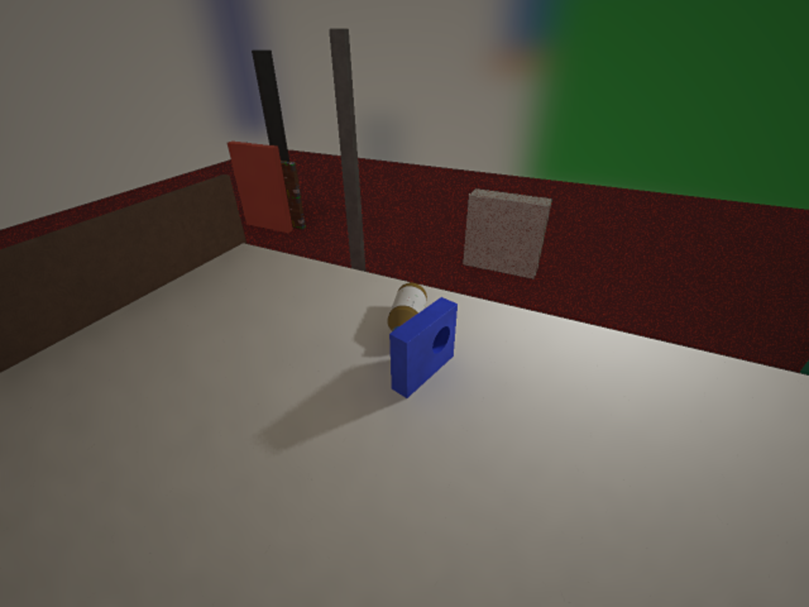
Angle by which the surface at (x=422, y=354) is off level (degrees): 90
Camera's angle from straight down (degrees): 56
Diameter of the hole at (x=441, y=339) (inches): 1.9
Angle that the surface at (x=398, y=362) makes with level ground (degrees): 90
